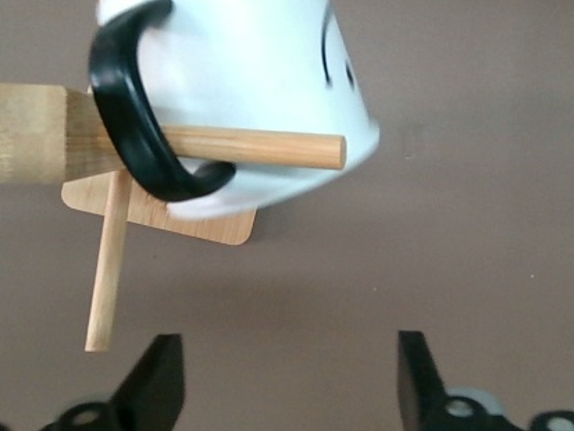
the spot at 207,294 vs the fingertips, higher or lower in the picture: Higher.
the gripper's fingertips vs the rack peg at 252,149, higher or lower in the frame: Lower.
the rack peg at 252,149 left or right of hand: Left.
